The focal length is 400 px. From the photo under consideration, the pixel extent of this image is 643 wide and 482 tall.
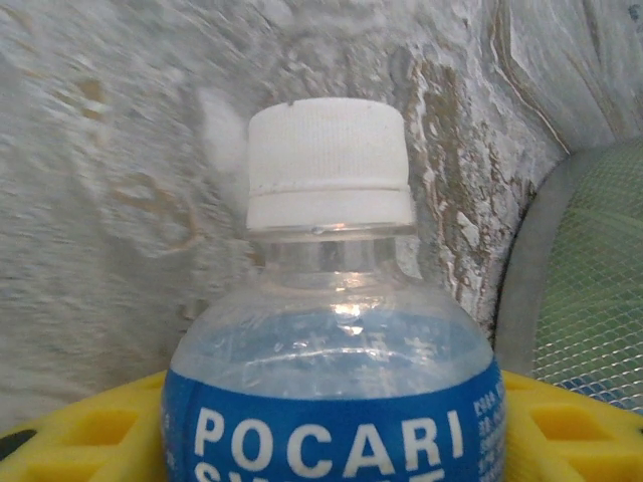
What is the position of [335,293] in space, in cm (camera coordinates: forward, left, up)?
(6.9, -0.2, -0.9)

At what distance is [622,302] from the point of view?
0.125 meters

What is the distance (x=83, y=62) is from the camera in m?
0.085

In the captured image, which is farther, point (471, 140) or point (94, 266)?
point (471, 140)

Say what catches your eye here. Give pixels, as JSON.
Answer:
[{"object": "clear bottle", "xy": [332, 331]}]

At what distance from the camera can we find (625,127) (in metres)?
0.234

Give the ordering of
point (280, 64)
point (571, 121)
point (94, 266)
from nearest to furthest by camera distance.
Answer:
point (94, 266) < point (280, 64) < point (571, 121)

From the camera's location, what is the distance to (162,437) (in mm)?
67

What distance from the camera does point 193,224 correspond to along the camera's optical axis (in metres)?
0.097

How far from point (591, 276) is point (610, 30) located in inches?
6.98

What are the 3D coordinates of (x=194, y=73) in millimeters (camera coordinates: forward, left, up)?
(98, 33, 42)

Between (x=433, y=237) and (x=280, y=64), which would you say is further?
(x=433, y=237)

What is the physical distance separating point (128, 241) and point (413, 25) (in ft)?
0.391

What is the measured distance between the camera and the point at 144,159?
91 millimetres

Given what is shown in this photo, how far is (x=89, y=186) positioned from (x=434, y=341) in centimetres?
7.8

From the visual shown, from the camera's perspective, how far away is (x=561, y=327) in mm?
137

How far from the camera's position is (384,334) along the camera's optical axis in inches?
2.48

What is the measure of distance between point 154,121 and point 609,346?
0.148 meters
